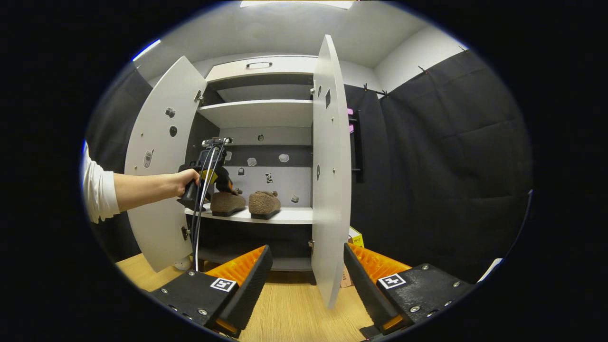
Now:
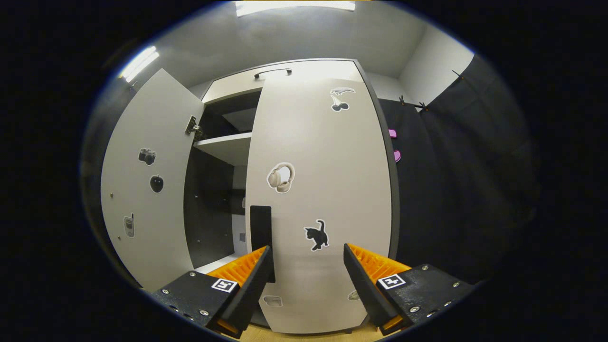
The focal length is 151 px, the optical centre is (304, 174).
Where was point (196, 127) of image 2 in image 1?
[201, 97]
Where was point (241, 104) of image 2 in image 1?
[234, 83]
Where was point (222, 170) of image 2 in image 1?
[212, 130]
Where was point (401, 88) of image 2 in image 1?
[374, 77]
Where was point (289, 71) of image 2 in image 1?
[270, 64]
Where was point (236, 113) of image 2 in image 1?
[227, 90]
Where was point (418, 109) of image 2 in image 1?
[379, 95]
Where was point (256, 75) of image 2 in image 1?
[248, 63]
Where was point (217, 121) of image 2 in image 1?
[213, 94]
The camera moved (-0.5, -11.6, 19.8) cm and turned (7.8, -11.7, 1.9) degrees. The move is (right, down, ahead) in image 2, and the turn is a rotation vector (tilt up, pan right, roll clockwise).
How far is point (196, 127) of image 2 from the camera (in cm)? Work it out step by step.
In image 1: (201, 97)
Lens distortion: too large to triangulate
Estimated depth ≈ 34.3 cm
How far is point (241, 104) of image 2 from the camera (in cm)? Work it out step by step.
In image 1: (234, 83)
Lens distortion: too large to triangulate
Estimated depth ≈ 40.9 cm
